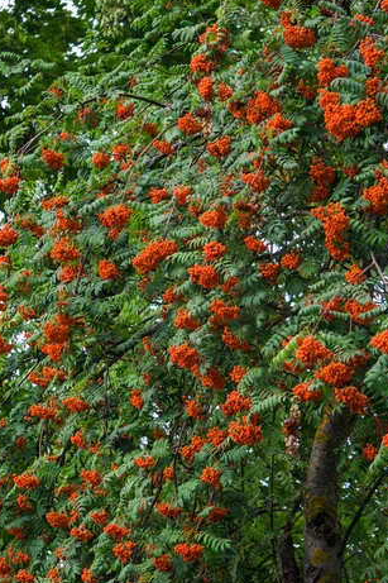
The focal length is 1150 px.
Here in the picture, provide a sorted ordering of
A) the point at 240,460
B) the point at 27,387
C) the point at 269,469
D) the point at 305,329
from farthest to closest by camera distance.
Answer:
the point at 27,387
the point at 269,469
the point at 240,460
the point at 305,329

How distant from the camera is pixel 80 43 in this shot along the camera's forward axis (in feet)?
48.2

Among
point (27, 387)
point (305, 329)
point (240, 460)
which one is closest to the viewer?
point (305, 329)

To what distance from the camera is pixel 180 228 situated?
568 centimetres

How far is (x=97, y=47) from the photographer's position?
490 inches

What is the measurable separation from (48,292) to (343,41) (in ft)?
7.86

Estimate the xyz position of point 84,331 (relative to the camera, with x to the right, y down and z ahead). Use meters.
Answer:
(-0.62, 0.23, 6.46)

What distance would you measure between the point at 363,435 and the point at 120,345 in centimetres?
182

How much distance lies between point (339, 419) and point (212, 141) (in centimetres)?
176

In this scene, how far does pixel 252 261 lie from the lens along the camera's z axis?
5.30m

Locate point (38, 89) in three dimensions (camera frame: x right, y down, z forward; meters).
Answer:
(-1.86, -2.43, 13.83)

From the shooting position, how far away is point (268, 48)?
538cm

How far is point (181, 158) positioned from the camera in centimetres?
689

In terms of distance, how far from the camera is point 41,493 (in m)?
6.90

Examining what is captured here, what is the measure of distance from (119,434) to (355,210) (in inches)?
89.6

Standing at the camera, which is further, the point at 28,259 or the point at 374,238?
the point at 28,259

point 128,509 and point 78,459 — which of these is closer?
point 128,509

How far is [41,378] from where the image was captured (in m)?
6.90

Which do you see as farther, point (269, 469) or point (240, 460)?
point (269, 469)

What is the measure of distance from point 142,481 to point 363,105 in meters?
2.39

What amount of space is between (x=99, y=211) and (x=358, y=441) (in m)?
1.92

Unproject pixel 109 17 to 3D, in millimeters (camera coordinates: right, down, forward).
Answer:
(-899, -2913, 12231)

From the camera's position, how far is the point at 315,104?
529cm
